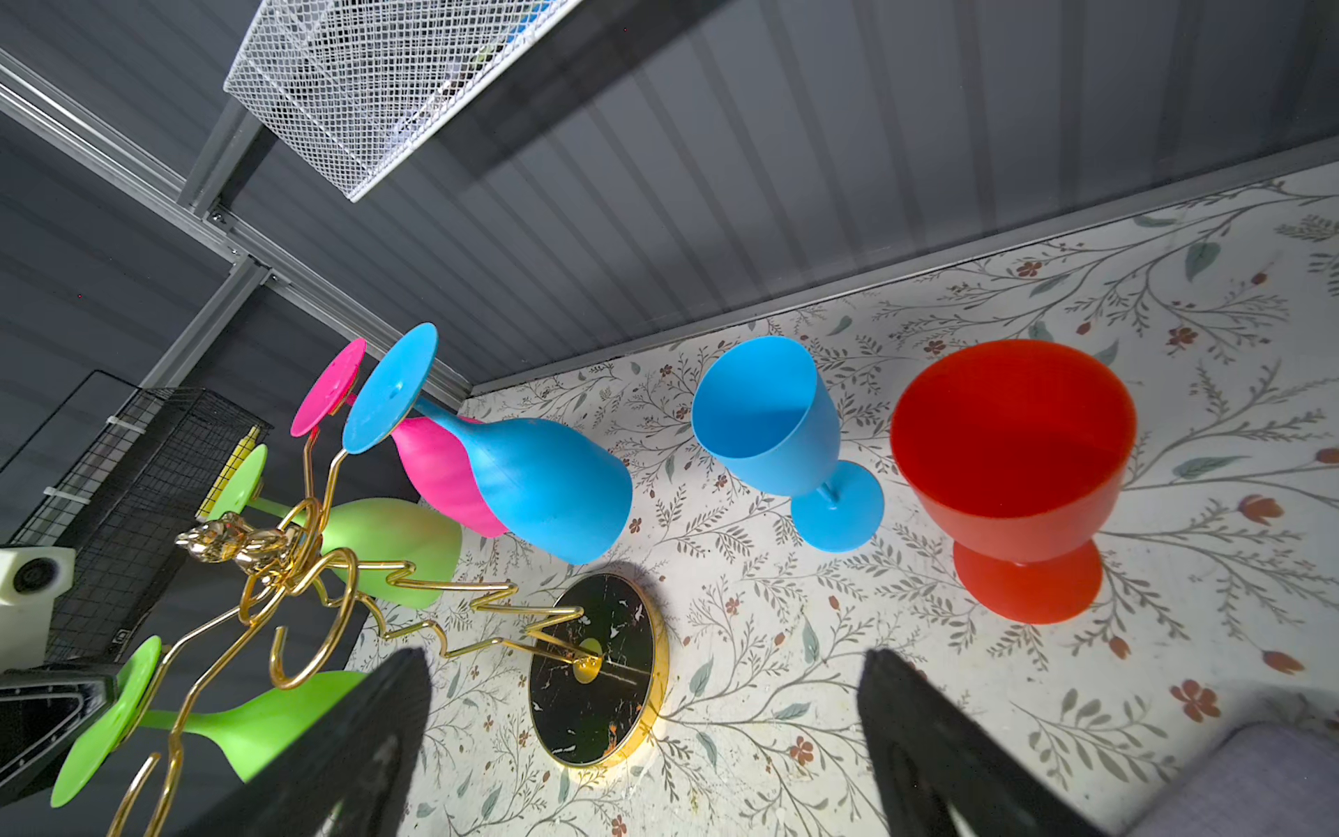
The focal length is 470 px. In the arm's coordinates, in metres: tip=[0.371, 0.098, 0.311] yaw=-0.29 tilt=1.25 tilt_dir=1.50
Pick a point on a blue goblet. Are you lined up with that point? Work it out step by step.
Blue goblet: pixel (764, 411)
Where the gripper would land if lowered vertically: (915, 784)
Offset right in the image ≈ -0.010 m
Offset up in the image ≈ 0.201 m
Image right, in the arm's axes = (cos(yaw), sin(yaw)) = (cos(-0.29), sin(-0.29)) = (0.958, -0.286)
Image up, in the arm's axes = (-sin(yaw), cos(yaw)) = (0.286, 0.958)
Move = offset right × image right + offset up × image up = -0.010 × (0.958, -0.286) + 0.201 × (0.286, 0.958) = (0.048, 0.195) m
Goal = tip + move = (0.371, 0.098) + (0.048, 0.195) = (0.419, 0.293) m
Distance to move = √(0.048² + 0.195²) = 0.201 m
Lined up (within 0.02 m)? 0.201 ≥ 0.02, so no
